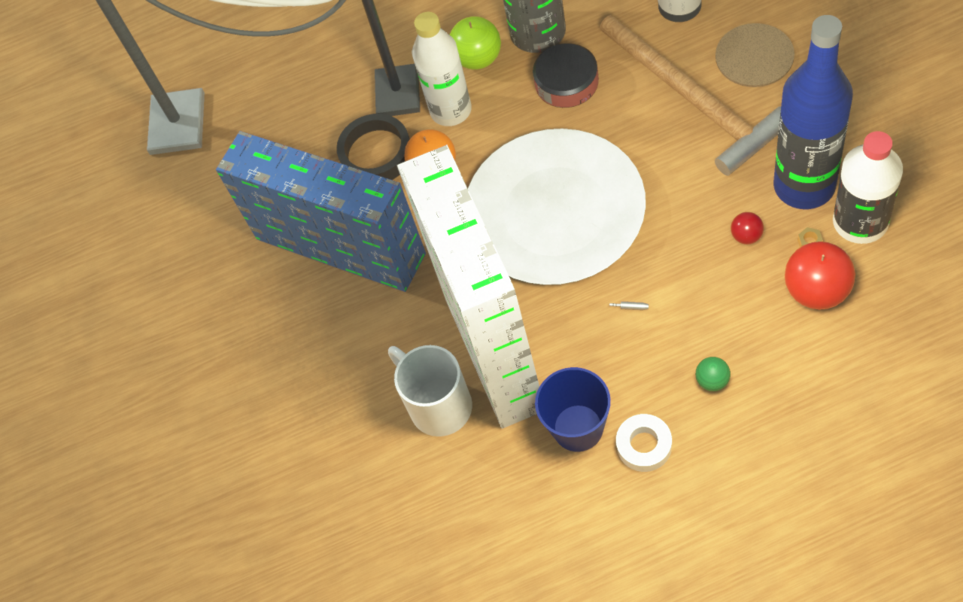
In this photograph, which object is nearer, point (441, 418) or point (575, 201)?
point (441, 418)

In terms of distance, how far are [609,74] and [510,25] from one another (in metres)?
0.146

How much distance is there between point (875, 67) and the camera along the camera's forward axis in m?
1.665

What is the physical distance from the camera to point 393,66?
66.82 inches

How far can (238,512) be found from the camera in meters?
1.508

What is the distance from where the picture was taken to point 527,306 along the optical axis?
1578mm

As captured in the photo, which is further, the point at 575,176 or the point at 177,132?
the point at 177,132

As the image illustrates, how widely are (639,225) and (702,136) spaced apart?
16.3 centimetres

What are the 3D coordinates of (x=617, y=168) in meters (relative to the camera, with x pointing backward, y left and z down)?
(-1.634, -0.171, -0.168)

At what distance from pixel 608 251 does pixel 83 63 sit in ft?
2.721

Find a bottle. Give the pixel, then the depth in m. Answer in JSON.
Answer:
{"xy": [440, 71], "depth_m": 1.617}

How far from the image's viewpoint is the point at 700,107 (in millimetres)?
1656

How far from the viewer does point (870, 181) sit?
1.446 m

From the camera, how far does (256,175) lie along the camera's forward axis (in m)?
1.520

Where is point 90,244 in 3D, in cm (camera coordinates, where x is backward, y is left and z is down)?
(-171.3, 51.7, -7.4)

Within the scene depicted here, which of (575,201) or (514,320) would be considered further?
(575,201)

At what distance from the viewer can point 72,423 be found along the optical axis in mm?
1593

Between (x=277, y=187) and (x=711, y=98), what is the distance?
56.3 centimetres
